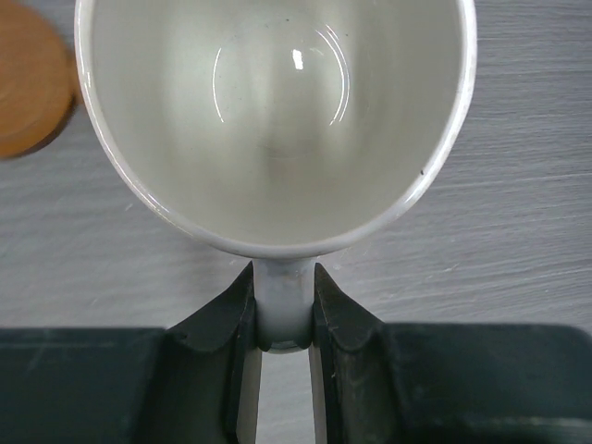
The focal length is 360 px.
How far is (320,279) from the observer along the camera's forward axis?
118 millimetres

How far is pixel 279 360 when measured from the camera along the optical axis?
0.28m

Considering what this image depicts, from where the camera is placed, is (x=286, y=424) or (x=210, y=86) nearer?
(x=210, y=86)

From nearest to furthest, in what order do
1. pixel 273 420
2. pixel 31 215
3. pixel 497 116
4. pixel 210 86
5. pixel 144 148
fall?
pixel 144 148 → pixel 210 86 → pixel 31 215 → pixel 273 420 → pixel 497 116

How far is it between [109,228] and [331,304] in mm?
217

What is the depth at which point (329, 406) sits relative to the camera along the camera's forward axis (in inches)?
3.12

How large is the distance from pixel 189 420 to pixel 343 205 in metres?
0.06

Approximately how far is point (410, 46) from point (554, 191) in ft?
1.02

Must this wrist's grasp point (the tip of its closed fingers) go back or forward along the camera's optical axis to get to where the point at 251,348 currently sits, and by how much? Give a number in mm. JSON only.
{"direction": "back", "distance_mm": 42}

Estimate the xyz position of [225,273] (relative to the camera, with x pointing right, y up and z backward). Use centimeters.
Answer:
(-5.0, -3.6, -27.6)

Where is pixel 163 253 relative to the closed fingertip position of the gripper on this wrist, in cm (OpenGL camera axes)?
(-9.2, -0.3, -11.8)

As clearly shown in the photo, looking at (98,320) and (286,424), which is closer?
(98,320)

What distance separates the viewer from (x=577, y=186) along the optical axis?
33.8cm

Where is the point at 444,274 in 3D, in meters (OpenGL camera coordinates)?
(0.132, -0.041, -0.310)

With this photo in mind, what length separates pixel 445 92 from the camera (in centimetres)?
8.8

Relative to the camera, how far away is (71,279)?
0.26m

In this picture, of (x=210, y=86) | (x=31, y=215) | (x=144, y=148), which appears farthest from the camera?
(x=31, y=215)

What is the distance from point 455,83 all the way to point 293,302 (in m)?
0.07

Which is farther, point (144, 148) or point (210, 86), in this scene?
point (210, 86)

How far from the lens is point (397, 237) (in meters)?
0.30

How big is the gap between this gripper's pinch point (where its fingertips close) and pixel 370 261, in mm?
163

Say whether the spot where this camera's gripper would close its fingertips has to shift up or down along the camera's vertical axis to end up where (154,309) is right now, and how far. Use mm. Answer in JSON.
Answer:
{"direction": "down", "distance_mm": 43}

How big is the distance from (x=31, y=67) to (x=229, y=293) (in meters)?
0.24

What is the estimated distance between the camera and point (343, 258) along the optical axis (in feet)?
0.96

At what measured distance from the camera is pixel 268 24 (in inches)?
5.24

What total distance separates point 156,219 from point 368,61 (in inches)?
7.78

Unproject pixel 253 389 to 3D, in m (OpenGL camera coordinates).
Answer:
(-0.012, -0.053, -0.118)
